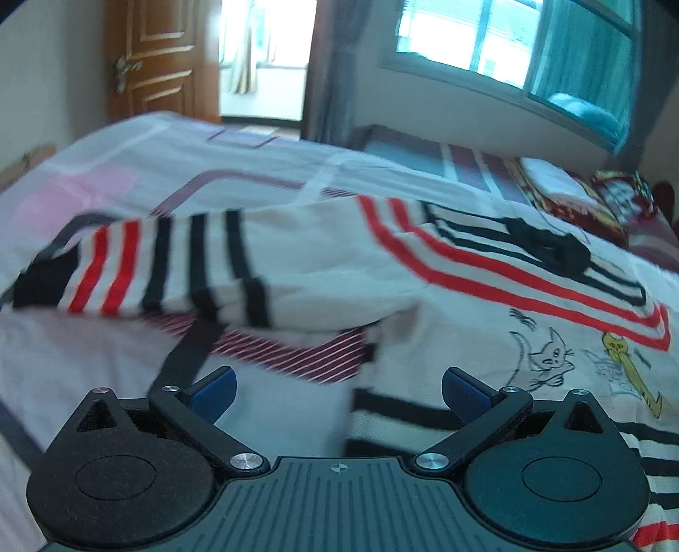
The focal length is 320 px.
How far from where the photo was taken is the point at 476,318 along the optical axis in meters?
0.25

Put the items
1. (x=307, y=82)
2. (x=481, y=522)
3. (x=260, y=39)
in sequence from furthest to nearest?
1. (x=260, y=39)
2. (x=307, y=82)
3. (x=481, y=522)

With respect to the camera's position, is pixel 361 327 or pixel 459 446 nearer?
pixel 459 446

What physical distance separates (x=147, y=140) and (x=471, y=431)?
55.9 centimetres

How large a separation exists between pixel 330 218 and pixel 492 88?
1.74 m

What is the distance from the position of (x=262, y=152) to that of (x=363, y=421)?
1.273 feet

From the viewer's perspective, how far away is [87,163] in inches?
13.46

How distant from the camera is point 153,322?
0.21 metres

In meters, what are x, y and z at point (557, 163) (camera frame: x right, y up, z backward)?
(1.346, 0.820, -1.499)

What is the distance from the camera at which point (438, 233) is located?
333mm

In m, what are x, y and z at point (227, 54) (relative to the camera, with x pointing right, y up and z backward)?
(-1.244, 2.658, -2.585)

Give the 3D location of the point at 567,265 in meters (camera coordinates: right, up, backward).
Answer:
(0.296, 0.040, -0.336)

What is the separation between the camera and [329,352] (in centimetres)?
21.9

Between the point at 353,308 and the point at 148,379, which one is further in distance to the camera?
the point at 353,308

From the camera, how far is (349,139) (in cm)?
163.4

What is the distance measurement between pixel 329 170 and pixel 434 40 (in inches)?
65.55

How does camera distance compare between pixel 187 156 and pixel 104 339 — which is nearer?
pixel 104 339

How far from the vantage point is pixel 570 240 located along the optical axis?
1.206 ft

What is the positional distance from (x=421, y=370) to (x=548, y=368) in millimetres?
124

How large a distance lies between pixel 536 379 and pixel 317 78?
1.74m

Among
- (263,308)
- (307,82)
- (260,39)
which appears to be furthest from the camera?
(260,39)

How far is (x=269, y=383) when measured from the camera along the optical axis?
0.20 metres

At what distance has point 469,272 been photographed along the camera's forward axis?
29.3 centimetres
